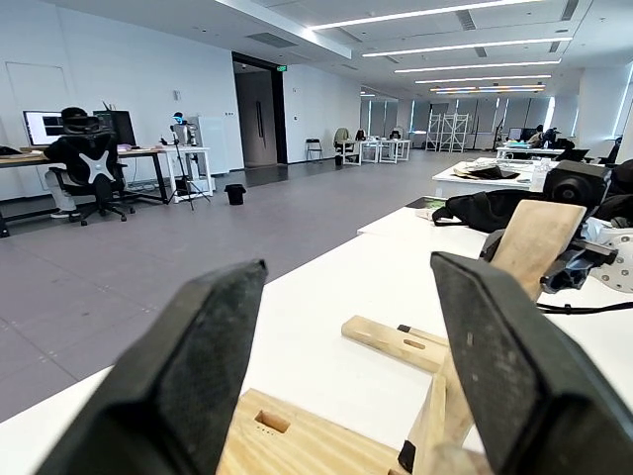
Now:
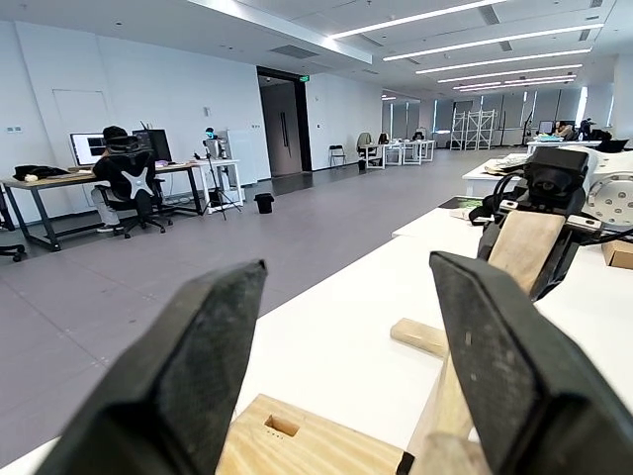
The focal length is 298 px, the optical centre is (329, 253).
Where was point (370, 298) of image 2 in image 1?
[328, 295]
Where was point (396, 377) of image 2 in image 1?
[344, 376]
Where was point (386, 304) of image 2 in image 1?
[343, 301]
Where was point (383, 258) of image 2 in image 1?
[345, 255]
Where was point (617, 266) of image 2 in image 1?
hidden
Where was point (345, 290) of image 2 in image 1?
[304, 286]
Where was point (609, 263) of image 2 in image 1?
hidden
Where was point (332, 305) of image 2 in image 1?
[289, 301]
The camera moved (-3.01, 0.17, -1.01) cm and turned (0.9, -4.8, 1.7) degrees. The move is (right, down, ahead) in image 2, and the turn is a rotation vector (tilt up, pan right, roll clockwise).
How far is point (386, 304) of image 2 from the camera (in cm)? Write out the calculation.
Match in image 1: (343, 301)
Lens distortion: small
With the camera's turn undone = (343, 301) rotated by (-0.9, 4.8, -1.7) degrees = (370, 305)
Shift in x = 370 - 386 = -16 px
Pixels from centre = 370 - 329 = 41 px
Depth = (focal length * move right - pixels from centre * move ahead) / shift = (298 * (-3.01) - 41 * (-1.01)) / (-16) = (-896.98 - (-41.41)) / (-16) = -855.57 / (-16) = 53.5 cm
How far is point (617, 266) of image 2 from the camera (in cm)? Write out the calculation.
Match in image 1: hidden, so can't triangulate
Depth by eye ~ 59.2 cm
